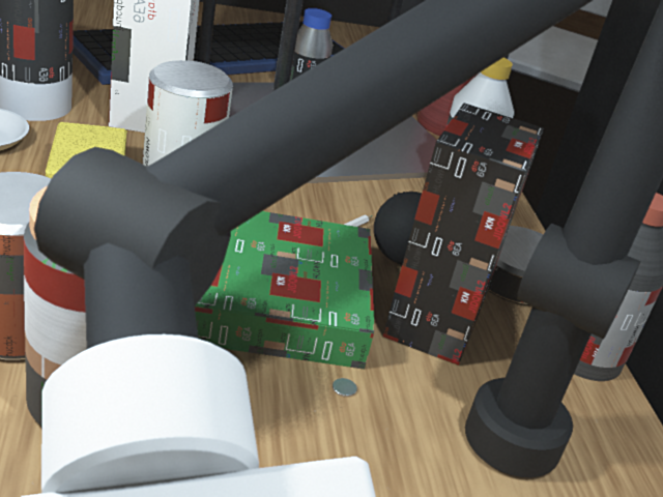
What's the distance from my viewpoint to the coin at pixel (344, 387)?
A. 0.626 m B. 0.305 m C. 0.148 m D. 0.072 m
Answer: A. 0.626 m
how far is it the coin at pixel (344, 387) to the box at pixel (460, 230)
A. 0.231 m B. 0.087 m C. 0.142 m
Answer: C. 0.142 m
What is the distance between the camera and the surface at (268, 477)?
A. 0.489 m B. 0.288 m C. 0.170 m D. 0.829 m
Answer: B. 0.288 m
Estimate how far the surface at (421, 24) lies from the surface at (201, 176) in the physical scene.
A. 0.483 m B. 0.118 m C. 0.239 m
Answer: B. 0.118 m
